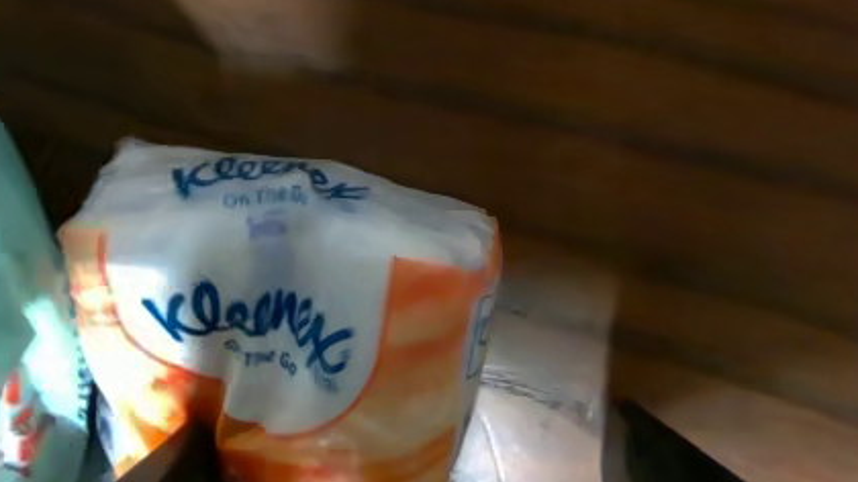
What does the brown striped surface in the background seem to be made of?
It seems to be made of wood.
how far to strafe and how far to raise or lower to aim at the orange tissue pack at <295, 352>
0.011 m left, 0.025 m up.
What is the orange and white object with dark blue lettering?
It is a pack of Kleenex tissues.
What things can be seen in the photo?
tissue pack, teal item, shiny pale item, brown wooden-looking surface, dark gripper tips
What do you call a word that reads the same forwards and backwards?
a palindrome
